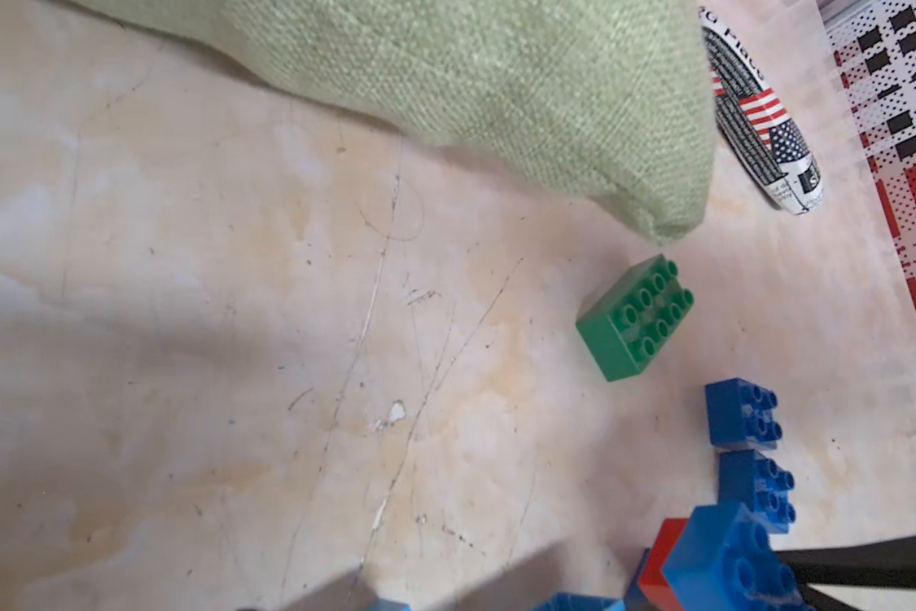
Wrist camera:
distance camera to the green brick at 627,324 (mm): 243
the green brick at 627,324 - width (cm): 4
